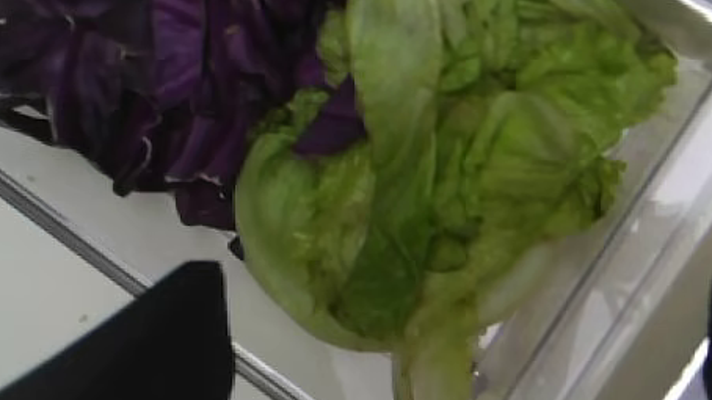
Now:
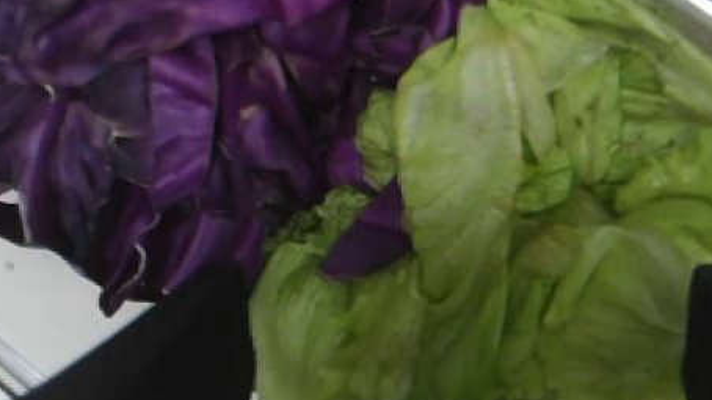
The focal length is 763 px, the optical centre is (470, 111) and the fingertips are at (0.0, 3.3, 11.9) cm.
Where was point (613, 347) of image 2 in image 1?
[517, 185]
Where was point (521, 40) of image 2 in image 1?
out of view
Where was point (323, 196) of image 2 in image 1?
[293, 94]
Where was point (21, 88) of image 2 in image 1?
[45, 22]
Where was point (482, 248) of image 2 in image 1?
[415, 118]
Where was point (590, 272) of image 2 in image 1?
[496, 127]
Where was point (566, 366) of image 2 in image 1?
[483, 202]
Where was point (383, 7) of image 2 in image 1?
out of view
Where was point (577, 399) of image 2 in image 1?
[494, 232]
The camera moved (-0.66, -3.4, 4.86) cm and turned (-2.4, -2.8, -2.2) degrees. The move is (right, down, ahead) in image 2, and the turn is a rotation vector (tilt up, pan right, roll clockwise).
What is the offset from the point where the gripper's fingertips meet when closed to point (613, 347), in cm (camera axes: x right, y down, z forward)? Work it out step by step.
In image 1: (517, 185)
Lens distortion: small
With the camera's turn undone = (517, 185) rotated by (2.4, 2.8, 2.2) degrees = (552, 156)
Parallax in y = 156 - 347 = -191 px
Pixels from centre = 156 - 111 = 45 px
Depth = (focal length * move down - pixels from centre * move ahead) / parallax = (763 * (-3.4) - 45 * 4.86) / (-191) = (-2594.2 - 218.7) / (-191) = -2812.9 / (-191) = 14.7 cm
Right of the camera = (x - centre x) * depth / focal length = (613 - 470) * 14.7 / 763 = 2.8 cm
Down from the camera = (y - centre y) * depth / focal length = (347 - 111) * 14.7 / 763 = 4.5 cm
From the fingertips = (right, down, depth) - fingertips = (2.8, 4.5, 14.7) - (0.0, 3.3, 11.9) = (2.8, 1.2, 2.8) cm
Between the fingers? no
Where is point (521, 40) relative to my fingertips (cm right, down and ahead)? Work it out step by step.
In image 1: out of view, so can't triangulate
Estimated depth ~ 15.9 cm
Right of the camera = (x - centre x) * depth / focal length = (521 - 470) * 15.9 / 763 = 1.1 cm
Down from the camera = (y - centre y) * depth / focal length = (40 - 111) * 15.9 / 763 = -1.5 cm
From the fingertips = (right, down, depth) - fingertips = (1.1, -1.5, 15.9) - (0.0, 3.3, 11.9) = (1.1, -4.8, 4.0) cm
Between the fingers? no
